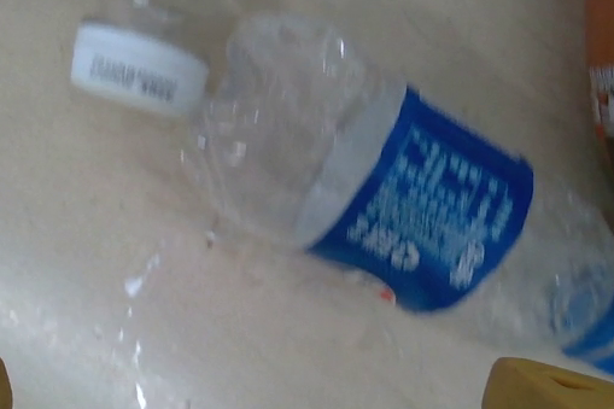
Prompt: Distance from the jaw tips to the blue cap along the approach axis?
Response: roughly 1.5 inches

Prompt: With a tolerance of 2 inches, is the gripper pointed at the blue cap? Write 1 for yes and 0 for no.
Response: 0

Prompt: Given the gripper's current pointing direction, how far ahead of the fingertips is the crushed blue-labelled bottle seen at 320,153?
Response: roughly 1.7 inches

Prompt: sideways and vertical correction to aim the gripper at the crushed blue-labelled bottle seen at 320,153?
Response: 0.7 inches right, then 1.2 inches up

